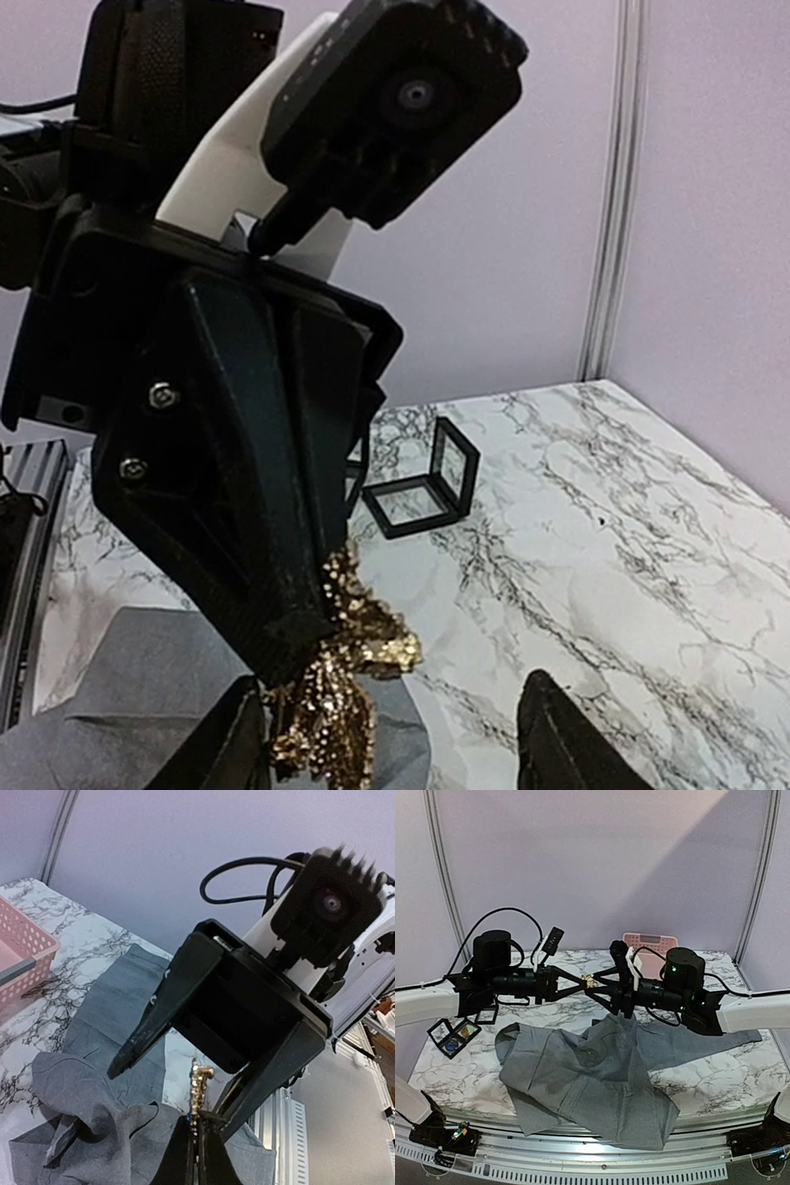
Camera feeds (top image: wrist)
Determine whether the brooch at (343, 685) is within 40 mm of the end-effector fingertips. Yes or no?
yes
